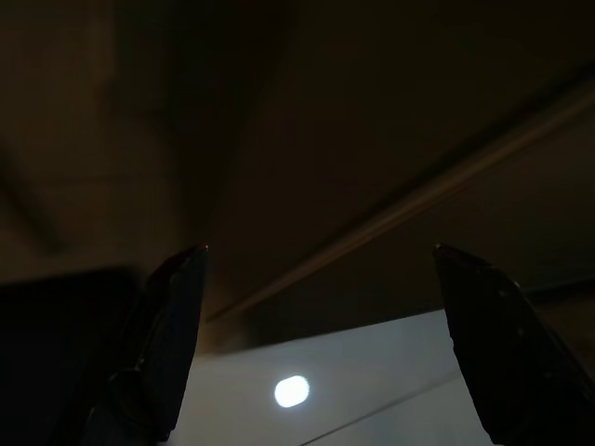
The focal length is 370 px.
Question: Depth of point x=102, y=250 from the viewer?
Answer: It's roughly 876 millimetres from the lens.

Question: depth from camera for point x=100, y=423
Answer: I'd estimate 60 millimetres.

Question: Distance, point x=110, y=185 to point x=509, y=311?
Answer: Roughly 910 millimetres in a straight line.

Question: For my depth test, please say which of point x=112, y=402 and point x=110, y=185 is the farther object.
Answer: That would be point x=110, y=185.

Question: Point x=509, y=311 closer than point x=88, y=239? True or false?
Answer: True

